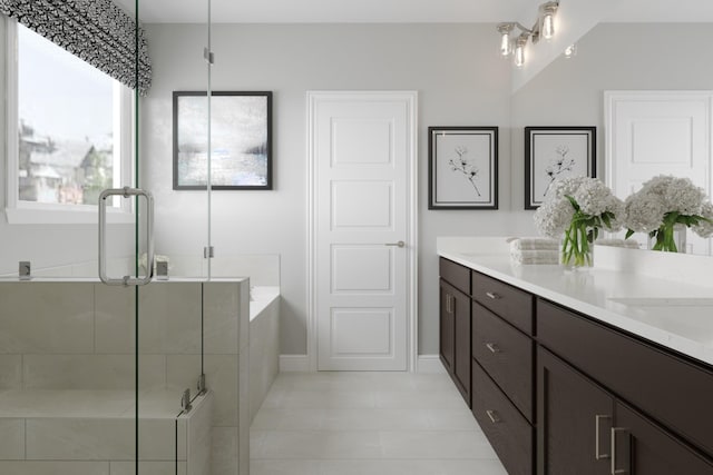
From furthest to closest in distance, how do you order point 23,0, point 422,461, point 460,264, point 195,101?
point 460,264
point 422,461
point 195,101
point 23,0

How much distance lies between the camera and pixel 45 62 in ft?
3.93

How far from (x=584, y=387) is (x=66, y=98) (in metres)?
1.49

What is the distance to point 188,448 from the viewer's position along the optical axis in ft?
5.37

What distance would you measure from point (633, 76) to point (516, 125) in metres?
1.53

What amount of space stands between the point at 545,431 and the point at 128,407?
125cm

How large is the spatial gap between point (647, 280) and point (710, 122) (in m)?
0.58

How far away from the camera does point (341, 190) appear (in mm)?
3490

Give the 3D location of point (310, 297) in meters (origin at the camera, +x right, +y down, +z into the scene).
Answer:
(-0.33, 0.43, 3.50)

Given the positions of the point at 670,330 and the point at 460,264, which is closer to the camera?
the point at 670,330

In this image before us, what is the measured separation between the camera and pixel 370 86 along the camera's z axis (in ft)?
11.4

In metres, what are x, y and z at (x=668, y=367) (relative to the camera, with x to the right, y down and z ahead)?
(0.56, 0.23, 0.87)

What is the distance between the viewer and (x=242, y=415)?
195 centimetres

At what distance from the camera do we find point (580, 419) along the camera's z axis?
4.03ft

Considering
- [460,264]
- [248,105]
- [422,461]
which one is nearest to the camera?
[422,461]

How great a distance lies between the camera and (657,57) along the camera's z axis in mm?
1726

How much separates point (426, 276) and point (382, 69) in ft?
5.01

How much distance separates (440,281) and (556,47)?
1.65 meters

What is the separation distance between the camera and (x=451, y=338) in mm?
3045

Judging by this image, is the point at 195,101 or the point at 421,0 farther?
the point at 421,0

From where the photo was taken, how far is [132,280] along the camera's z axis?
1400 mm

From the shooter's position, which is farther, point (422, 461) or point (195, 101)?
point (422, 461)

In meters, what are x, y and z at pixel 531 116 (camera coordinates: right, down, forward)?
(1.14, -0.79, 3.14)
